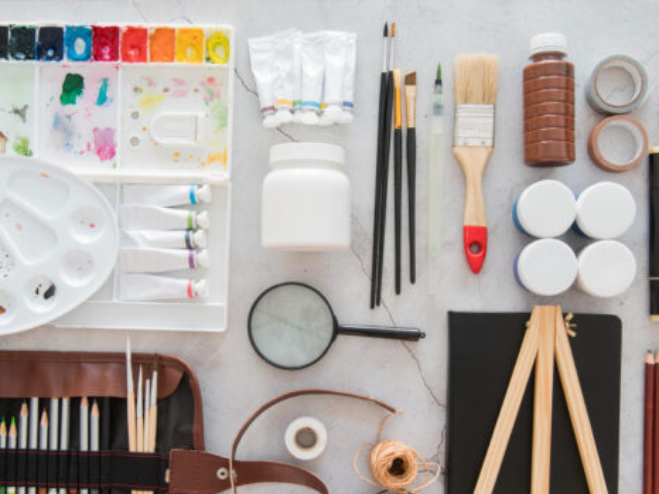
**For my lab report, what is the width of the wide flat brush in inches?**
1.4in

**How far is the watercolor paint set from where the picture was taken in inches?**
27.4in

**Tell me the actual length of the wide flat brush. (in inches)**
7.4in

